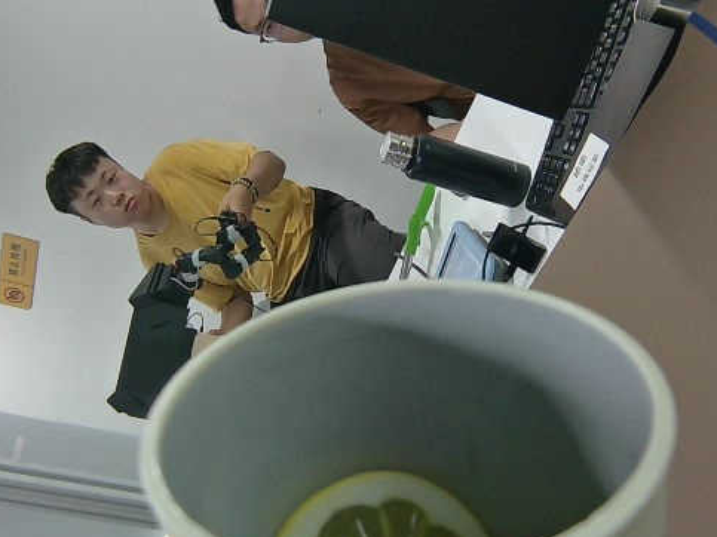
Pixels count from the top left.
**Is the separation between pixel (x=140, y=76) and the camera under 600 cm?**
Yes.

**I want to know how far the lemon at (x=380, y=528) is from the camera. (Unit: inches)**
6.0 in.

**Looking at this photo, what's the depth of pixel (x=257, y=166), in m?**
1.962 m.

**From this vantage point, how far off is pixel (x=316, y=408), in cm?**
15.4 cm.

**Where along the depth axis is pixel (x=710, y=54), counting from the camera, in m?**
0.544 m.

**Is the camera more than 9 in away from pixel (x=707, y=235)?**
Yes.

